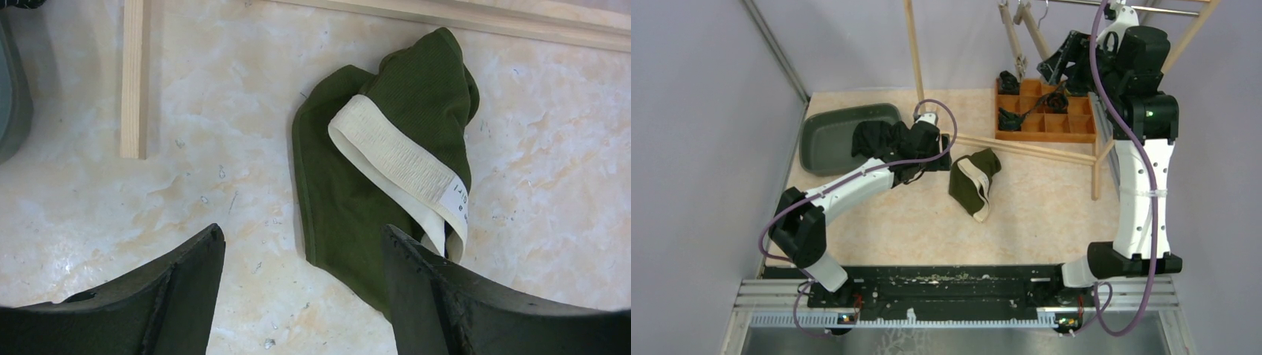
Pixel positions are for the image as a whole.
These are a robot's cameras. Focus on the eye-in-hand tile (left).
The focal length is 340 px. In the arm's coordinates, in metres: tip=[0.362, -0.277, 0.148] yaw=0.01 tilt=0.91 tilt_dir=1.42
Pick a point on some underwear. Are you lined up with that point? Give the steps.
Underwear: at (344, 213)
Spot straight below the gripper: (268, 218)
Error right in the image ≈ 0.062 m
Error up in the image ≈ 0.004 m
Image right, in the arm's axes = (cos(yaw), sin(yaw)) = (cos(0.01), sin(0.01)) = (1.000, 0.010)
Image up, in the arm's axes = (-sin(yaw), cos(yaw)) = (-0.010, 1.000)
Move = error right × image right + error up × image up = 0.062 × (1.000, 0.010) + 0.004 × (-0.010, 1.000) = (0.062, 0.005) m
Goal = tip + move = (0.362, -0.277) + (0.062, 0.005) = (0.424, -0.272) m
Length of the move = √(0.062² + 0.005²) = 0.062 m
Lined up (within 0.02 m)? 0.062 ≥ 0.02, so no
